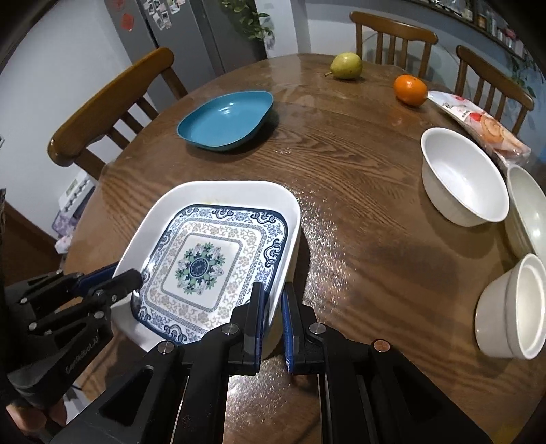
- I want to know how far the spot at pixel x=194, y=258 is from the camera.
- 158 mm
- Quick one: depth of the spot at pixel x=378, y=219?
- 165 mm
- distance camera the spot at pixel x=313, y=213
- 177 mm
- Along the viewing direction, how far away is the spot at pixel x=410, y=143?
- 202 mm
